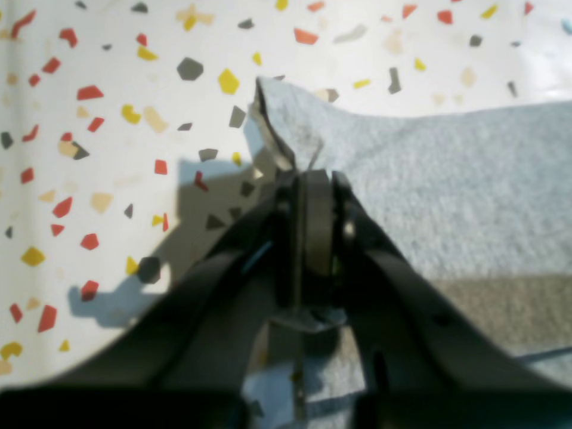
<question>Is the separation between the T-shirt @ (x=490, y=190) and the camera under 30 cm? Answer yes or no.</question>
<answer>Yes.</answer>
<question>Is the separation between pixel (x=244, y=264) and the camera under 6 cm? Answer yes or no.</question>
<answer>No.</answer>
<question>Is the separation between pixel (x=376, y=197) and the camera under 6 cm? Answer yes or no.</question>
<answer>No.</answer>
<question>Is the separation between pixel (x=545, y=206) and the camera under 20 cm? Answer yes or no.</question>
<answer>Yes.</answer>
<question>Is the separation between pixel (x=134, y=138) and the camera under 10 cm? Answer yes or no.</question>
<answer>No.</answer>
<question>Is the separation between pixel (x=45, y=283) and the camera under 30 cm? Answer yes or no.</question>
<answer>Yes.</answer>
